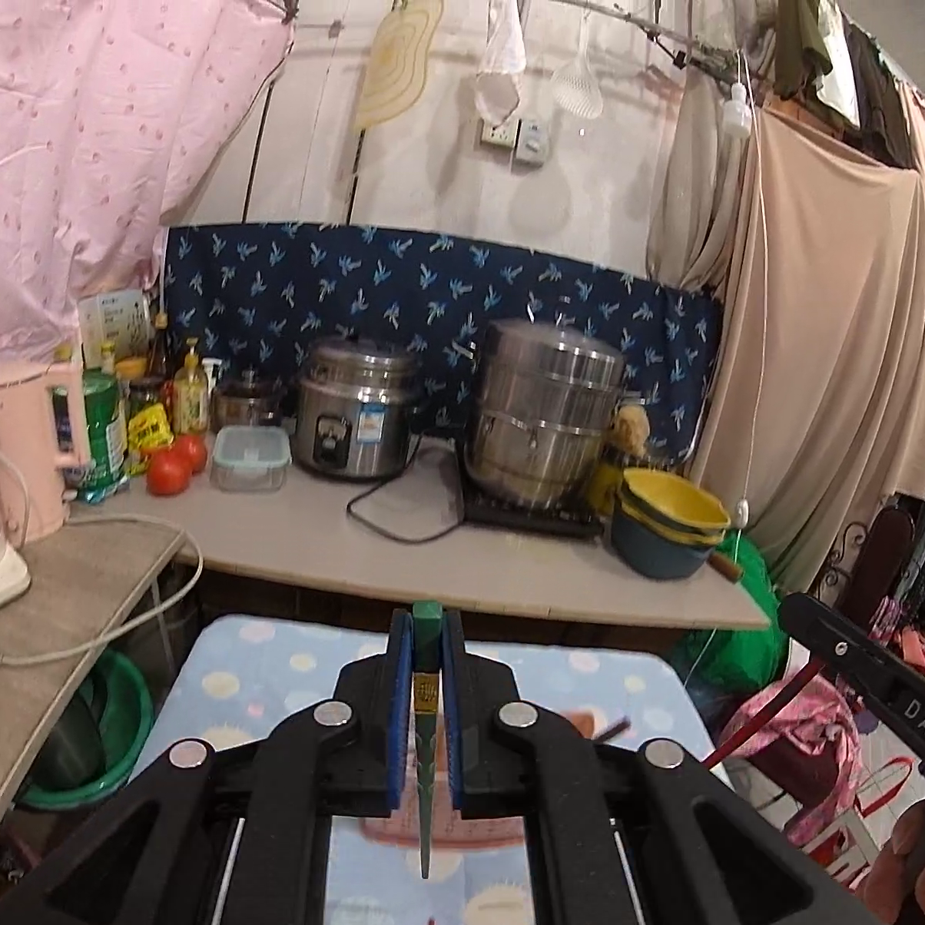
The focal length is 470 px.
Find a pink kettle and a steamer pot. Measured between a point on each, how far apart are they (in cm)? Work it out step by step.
Pink kettle: at (31, 445), depth ≈ 48.8 cm
Steamer pot: at (545, 413), depth ≈ 78.4 cm
Gap in the image plane ≈ 76.0 cm
Depth gap = 78.4 - 48.8 = 29.6 cm
Distance = sqrt(gap in the image plane^2 + depth gap^2) = sqrt(76.0^2 + 29.6^2) = 81.6 cm
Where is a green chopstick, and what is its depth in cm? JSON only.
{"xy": [426, 738], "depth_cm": 11.9}
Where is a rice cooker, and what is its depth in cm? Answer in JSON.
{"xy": [356, 420], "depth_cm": 87.0}
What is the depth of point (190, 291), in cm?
103.2
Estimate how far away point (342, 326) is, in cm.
108.1
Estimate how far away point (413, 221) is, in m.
1.059
